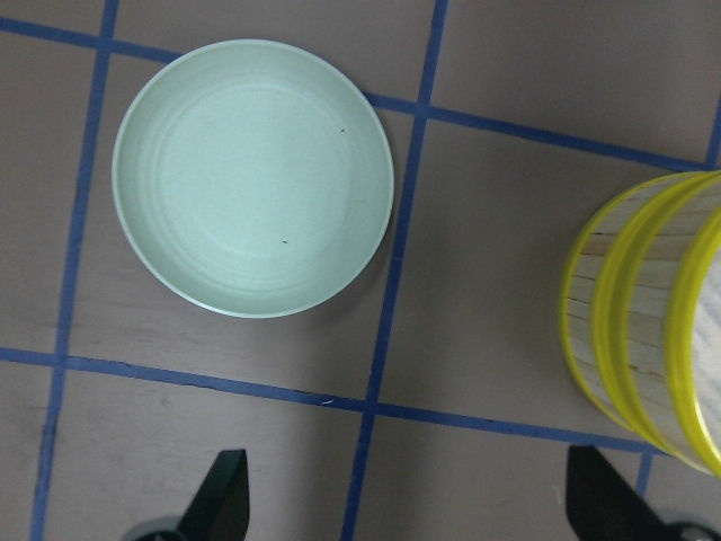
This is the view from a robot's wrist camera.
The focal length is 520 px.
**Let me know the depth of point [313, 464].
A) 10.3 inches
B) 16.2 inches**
B

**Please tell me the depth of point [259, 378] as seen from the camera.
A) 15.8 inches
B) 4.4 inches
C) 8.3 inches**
A

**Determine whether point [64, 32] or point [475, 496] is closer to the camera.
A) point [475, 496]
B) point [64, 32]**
B

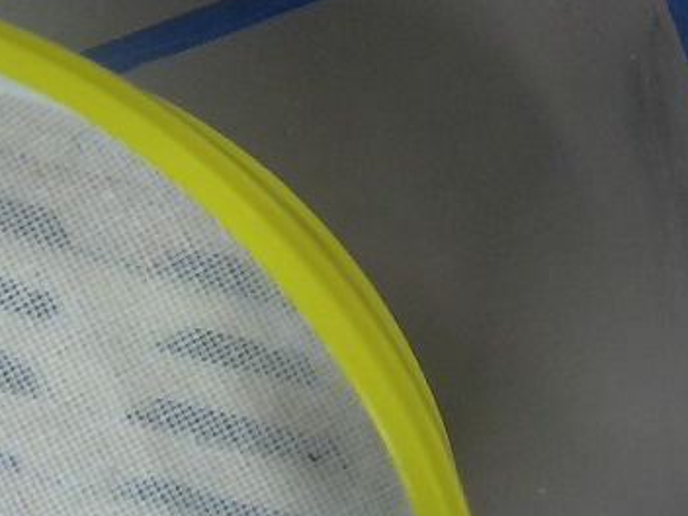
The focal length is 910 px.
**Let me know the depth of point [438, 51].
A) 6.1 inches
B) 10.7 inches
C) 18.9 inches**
B

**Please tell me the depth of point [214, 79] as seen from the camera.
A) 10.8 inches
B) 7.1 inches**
A

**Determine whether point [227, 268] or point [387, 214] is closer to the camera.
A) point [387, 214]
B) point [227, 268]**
B

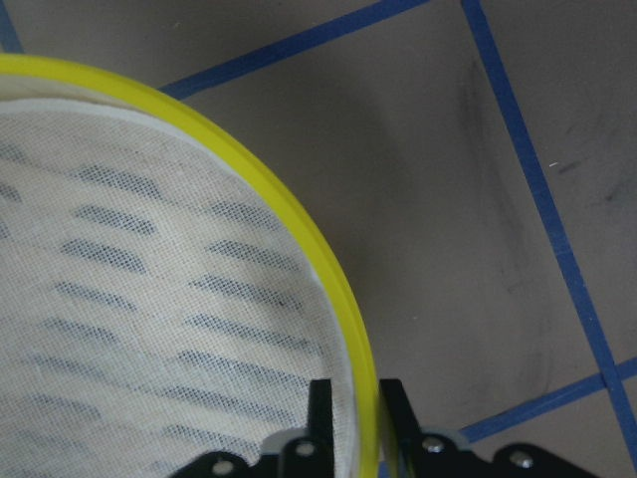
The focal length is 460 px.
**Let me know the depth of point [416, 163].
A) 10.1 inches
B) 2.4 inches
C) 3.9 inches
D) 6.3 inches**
A

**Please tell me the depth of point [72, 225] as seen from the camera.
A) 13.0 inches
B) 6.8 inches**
B

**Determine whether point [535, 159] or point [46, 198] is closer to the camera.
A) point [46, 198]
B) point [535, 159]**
A

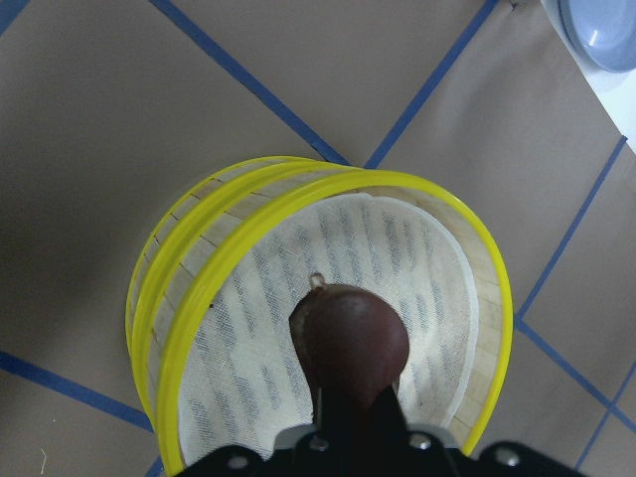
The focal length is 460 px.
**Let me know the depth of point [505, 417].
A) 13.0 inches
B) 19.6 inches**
B

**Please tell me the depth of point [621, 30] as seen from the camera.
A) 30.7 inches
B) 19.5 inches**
B

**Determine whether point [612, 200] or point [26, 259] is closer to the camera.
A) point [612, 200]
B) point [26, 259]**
B

